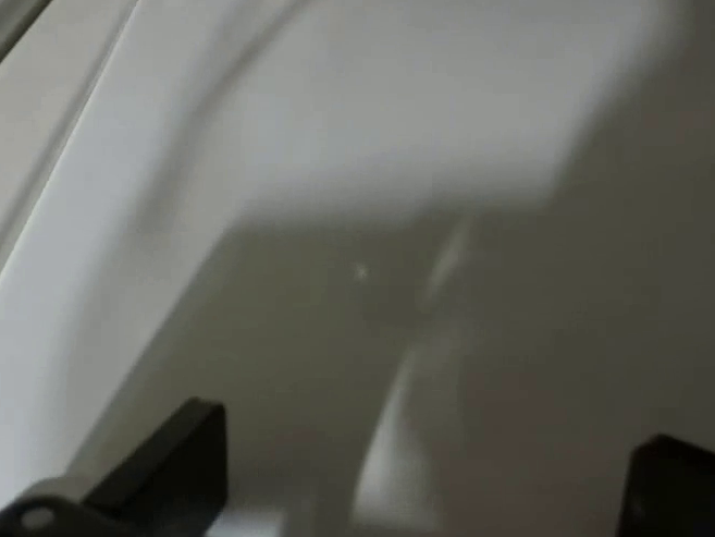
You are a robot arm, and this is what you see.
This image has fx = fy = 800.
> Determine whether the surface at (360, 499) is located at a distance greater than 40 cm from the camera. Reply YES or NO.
NO
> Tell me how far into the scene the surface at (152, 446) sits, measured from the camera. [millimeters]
124 mm
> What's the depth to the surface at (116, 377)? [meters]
0.187 m
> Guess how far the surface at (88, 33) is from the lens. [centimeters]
38.5 cm
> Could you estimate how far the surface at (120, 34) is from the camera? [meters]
0.382 m
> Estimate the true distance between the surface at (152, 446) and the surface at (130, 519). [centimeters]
1.7 cm
